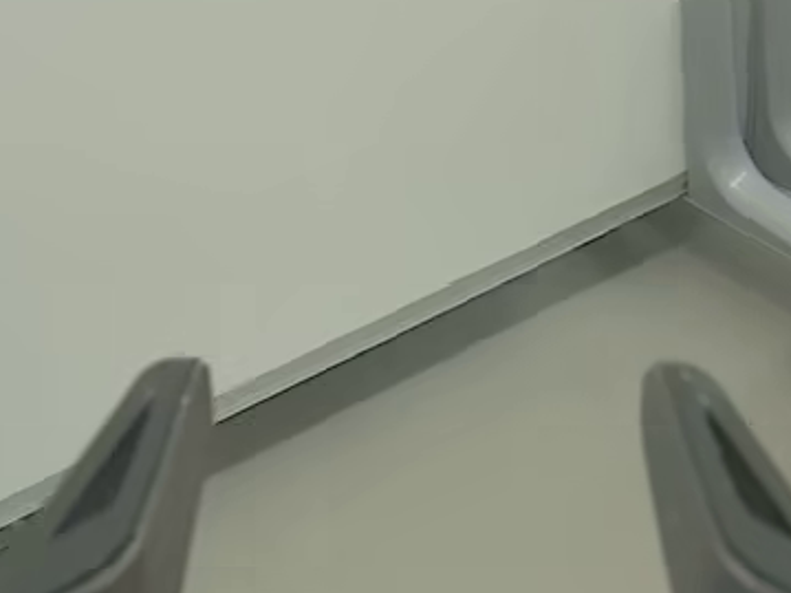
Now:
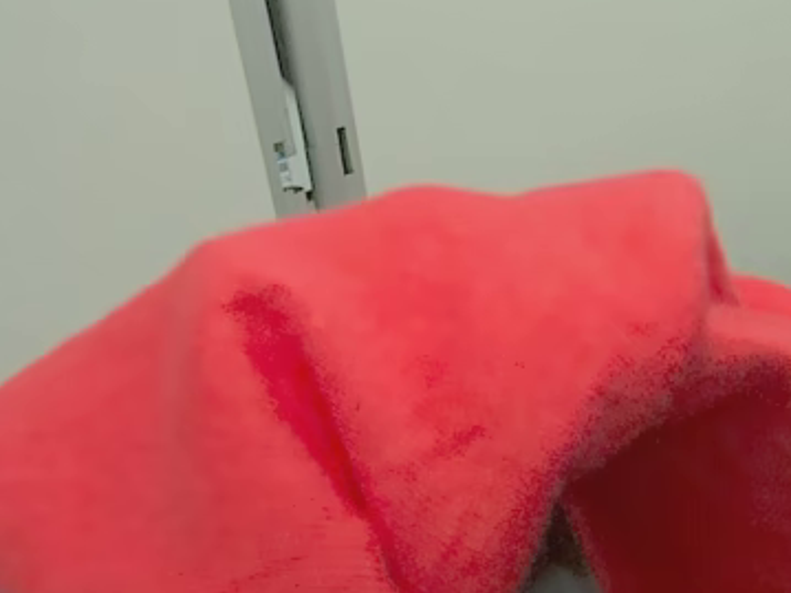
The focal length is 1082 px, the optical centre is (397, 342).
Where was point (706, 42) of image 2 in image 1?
out of view
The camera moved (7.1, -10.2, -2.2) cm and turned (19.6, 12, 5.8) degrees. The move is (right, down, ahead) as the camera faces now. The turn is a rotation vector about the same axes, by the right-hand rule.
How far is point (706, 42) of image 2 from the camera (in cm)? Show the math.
Match in image 1: out of view, so can't triangulate
Depth by eye ≈ 104.7 cm
